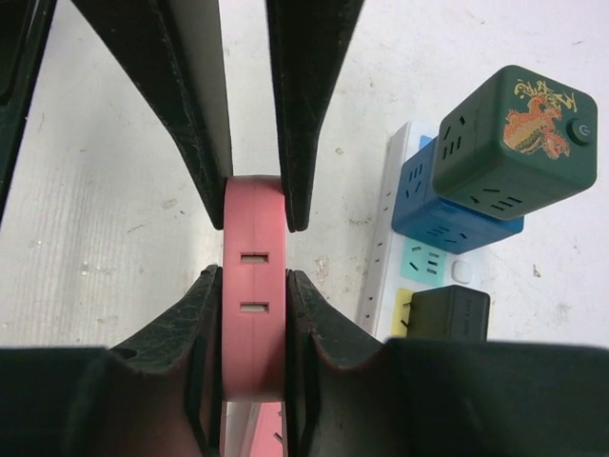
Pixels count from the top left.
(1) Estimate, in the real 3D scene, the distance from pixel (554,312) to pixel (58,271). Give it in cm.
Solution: 38.8 cm or so.
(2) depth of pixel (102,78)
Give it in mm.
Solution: Close to 303 mm.
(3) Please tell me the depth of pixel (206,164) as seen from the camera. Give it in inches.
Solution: Estimated at 4.0 in.
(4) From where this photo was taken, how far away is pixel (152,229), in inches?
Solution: Somewhere near 11.2 in.
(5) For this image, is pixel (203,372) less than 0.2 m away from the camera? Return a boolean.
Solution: true
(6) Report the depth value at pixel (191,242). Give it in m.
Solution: 0.290 m, roughly.
